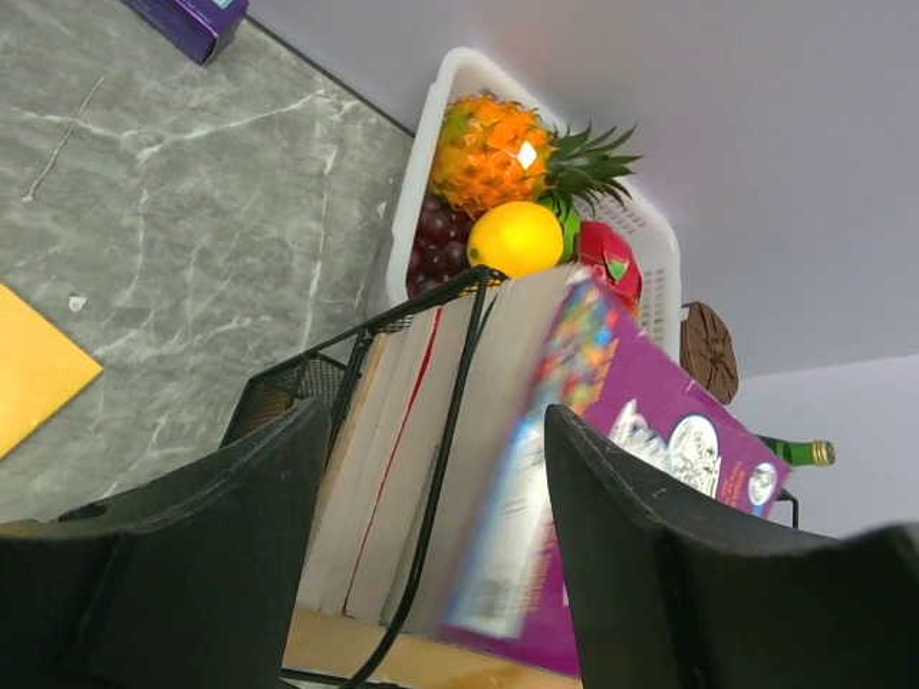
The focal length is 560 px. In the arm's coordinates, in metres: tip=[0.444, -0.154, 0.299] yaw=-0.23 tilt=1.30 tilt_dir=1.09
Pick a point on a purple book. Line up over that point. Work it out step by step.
Purple book: pixel (600, 369)
Where the gripper would land: (152, 477)
Error right in the image ≈ 0.081 m
Error up in the image ≈ 0.028 m
Image right, in the arm's axes = (cos(yaw), sin(yaw)) = (cos(-0.23), sin(-0.23)) = (0.974, -0.228)
Image up, in the arm's axes = (-sin(yaw), cos(yaw)) = (0.228, 0.974)
Move = error right × image right + error up × image up = 0.081 × (0.974, -0.228) + 0.028 × (0.228, 0.974) = (0.085, 0.009) m
New position = tip + move = (0.444, -0.154) + (0.085, 0.009) = (0.529, -0.145) m
Length of the move = √(0.085² + 0.009²) = 0.085 m
Already lined up (within 0.02 m)? 0.085 ≥ 0.02, so no
